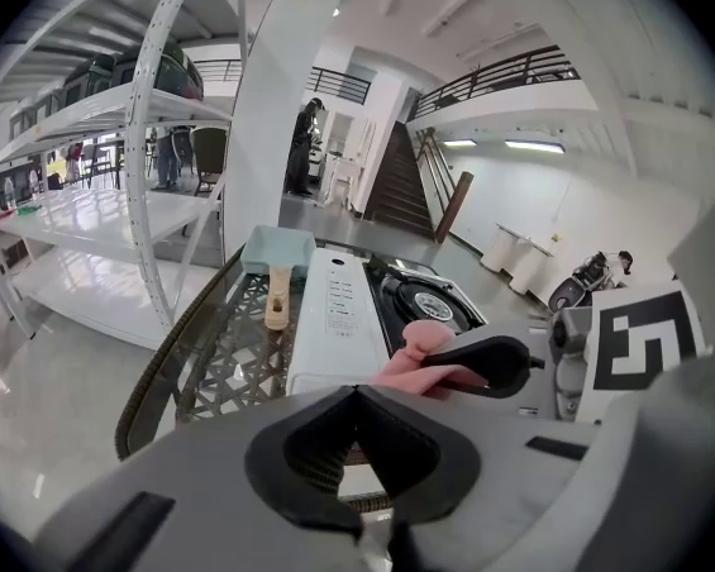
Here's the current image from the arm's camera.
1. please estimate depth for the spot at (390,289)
Around 29.9 centimeters
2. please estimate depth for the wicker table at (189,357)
Around 18.8 centimeters
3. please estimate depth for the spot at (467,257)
Around 305.0 centimeters
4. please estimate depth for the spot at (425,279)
Around 38.5 centimeters
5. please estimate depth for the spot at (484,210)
Around 337.1 centimeters
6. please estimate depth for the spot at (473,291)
Around 203.4 centimeters
